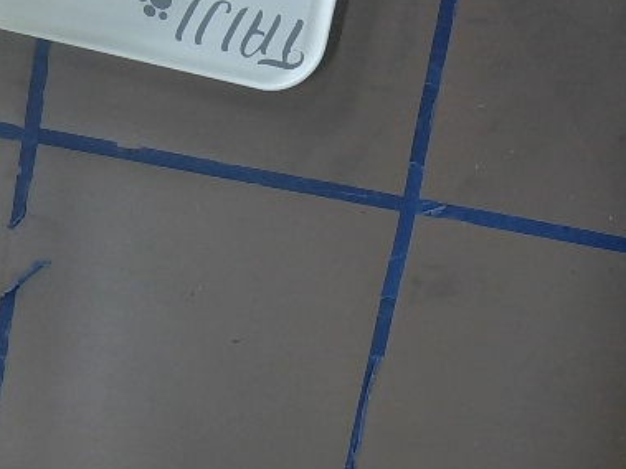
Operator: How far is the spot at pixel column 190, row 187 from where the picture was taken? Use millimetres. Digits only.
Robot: 492
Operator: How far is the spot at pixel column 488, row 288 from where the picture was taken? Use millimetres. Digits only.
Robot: 499
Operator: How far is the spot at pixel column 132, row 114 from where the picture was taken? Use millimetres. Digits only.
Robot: 487
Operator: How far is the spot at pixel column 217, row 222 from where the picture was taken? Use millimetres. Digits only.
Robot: 495
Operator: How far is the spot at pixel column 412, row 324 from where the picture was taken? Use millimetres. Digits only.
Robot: 503
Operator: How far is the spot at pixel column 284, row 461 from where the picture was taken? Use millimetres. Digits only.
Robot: 515
